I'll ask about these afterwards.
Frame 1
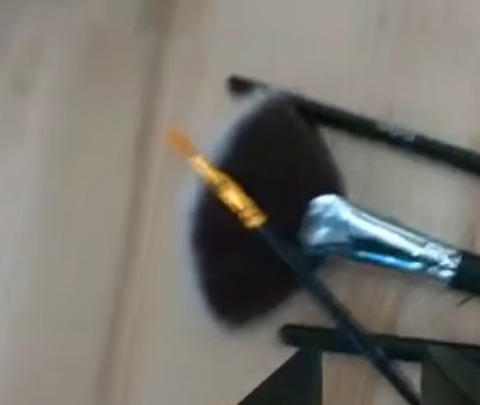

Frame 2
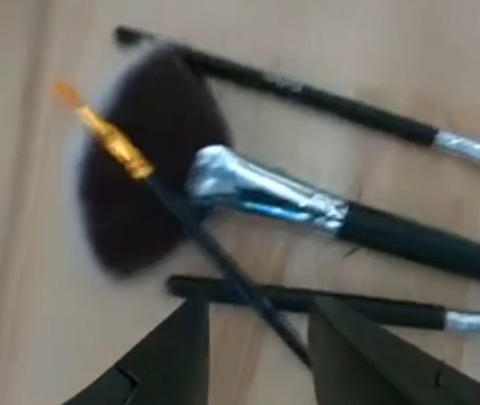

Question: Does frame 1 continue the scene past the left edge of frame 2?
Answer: Yes

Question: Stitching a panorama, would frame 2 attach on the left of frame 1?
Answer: No

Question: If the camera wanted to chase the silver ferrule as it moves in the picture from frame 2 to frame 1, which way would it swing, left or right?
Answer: Right

